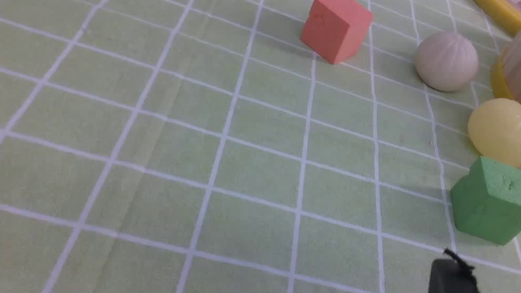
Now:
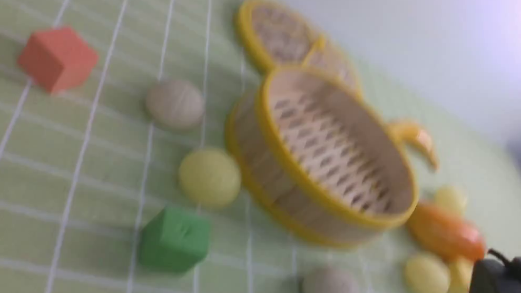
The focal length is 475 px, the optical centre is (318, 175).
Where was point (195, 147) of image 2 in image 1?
[473, 107]
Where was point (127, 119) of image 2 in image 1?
[403, 84]
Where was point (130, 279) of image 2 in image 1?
[453, 244]
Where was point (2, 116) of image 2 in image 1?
[301, 84]
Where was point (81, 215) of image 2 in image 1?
[390, 177]
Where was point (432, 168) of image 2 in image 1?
out of view
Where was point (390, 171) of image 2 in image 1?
out of view
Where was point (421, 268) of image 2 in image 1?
out of view
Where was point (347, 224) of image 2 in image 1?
out of view
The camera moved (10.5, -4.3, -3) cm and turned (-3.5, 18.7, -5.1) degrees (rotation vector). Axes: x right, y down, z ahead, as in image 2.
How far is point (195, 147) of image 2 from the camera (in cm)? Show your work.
Same point in image 1: (473, 107)
Lens distortion: small
Without the rotation = (473, 107) rotated by (3.5, -18.7, 5.1) degrees = (320, 88)
Shift in x = 320 - 195 = 125 px
Pixels from centre = 320 - 318 = 2 px
Depth = (focal length * move right - pixels from centre * move ahead) / shift = (475 * 10.5 - 2 * (-3)) / 125 = (4987.5 - (-6)) / 125 = 4993.5 / 125 = 39.9 cm
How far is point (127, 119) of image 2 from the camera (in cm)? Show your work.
Same point in image 1: (403, 84)
Lens distortion: small
Without the rotation = (403, 84) rotated by (3.5, -18.7, 5.1) degrees = (256, 55)
Shift in x = 256 - 127 = 129 px
Pixels from centre = 256 - 318 = -62 px
Depth = (focal length * move right - pixels from centre * move ahead) / shift = (475 * 10.5 - (-62) * (-3)) / 129 = (4987.5 - 186) / 129 = 4801.5 / 129 = 37.2 cm
